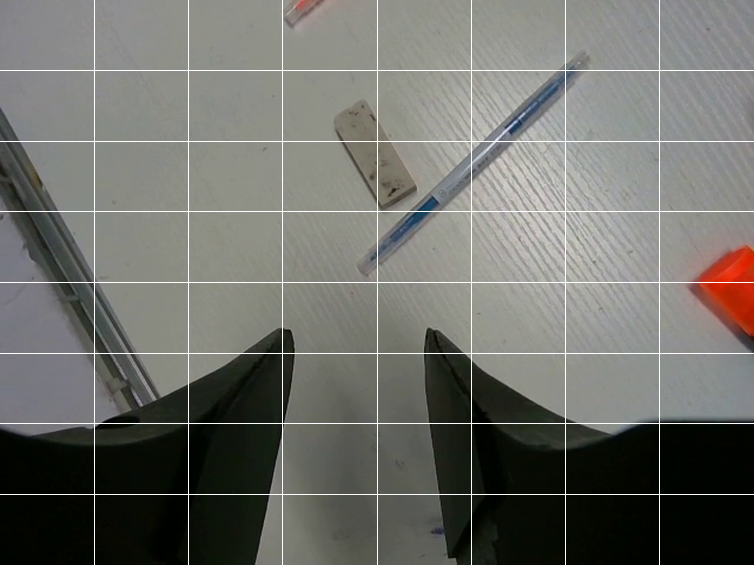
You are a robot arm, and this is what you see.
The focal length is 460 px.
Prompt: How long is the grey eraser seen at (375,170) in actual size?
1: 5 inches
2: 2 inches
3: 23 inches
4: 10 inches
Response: 2

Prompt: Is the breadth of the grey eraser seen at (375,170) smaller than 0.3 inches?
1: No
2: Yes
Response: 1

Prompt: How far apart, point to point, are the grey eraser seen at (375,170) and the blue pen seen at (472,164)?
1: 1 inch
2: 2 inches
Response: 2

